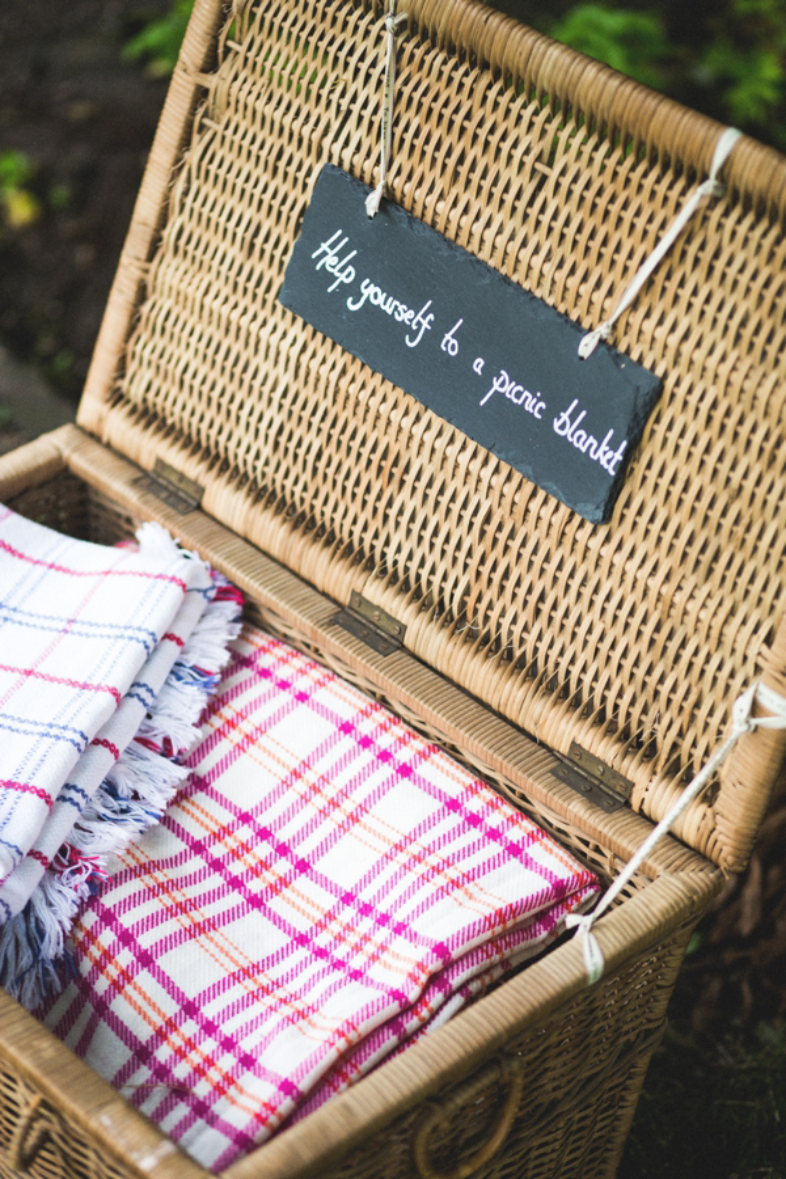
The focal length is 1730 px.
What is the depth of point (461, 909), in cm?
111.0
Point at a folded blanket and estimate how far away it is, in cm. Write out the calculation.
Pixel: (300, 907)
Edges: (112, 1080), (457, 765)
Apparent size = sqrt((457 - 112)**2 + (1080 - 765)**2) = 467 px
Actual size ~ 30.5 cm
Distance from the camera = focal length * actual size / apparent size = 1730 * 30.5 / 467 = 113.0 cm
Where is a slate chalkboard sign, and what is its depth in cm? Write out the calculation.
Pixel: (468, 343)
Edges: (303, 223), (625, 461)
Apparent size = sqrt((625 - 303)**2 + (461 - 223)**2) = 400 px
Actual size ~ 26.9 cm
Distance from the camera = focal length * actual size / apparent size = 1730 * 26.9 / 400 = 116.3 cm
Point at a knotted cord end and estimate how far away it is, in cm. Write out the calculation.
Pixel: (588, 945)
Edges: (578, 913), (599, 980)
Apparent size = sqrt((599 - 578)**2 + (980 - 913)**2) = 70 px
Actual size ~ 4.1 cm
Distance from the camera = focal length * actual size / apparent size = 1730 * 4.1 / 70 = 101.3 cm
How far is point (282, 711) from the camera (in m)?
1.247
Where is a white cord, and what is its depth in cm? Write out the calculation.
Pixel: (666, 243)
Edges: (582, 358), (742, 132)
Apparent size = sqrt((742 - 582)**2 + (358 - 132)**2) = 277 px
Actual size ~ 16.9 cm
Distance from the camera = focal length * actual size / apparent size = 1730 * 16.9 / 277 = 105.5 cm
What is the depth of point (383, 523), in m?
1.256
